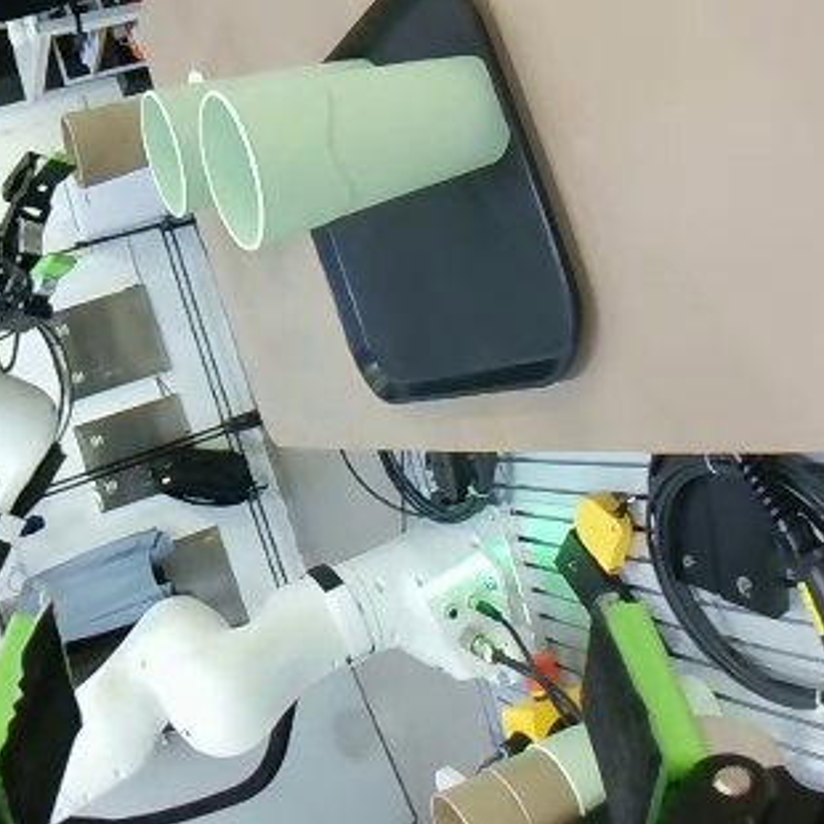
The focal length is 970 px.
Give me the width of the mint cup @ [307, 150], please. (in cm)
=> I'd say 7.2 centimetres.
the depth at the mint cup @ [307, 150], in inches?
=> About 18.6 inches from the camera.
